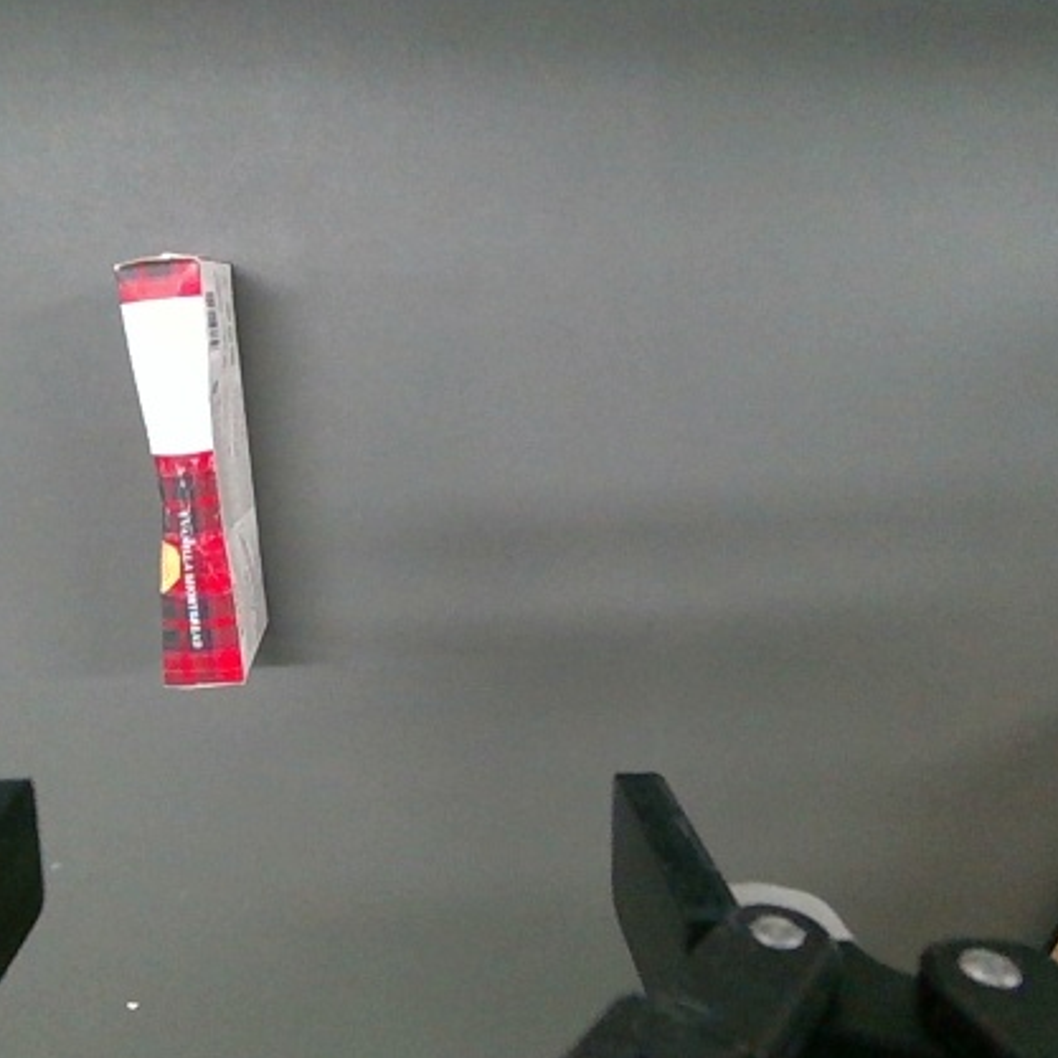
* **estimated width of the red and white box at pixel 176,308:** 4.5 cm
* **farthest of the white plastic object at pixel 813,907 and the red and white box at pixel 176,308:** the white plastic object
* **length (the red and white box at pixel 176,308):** 21.3 cm
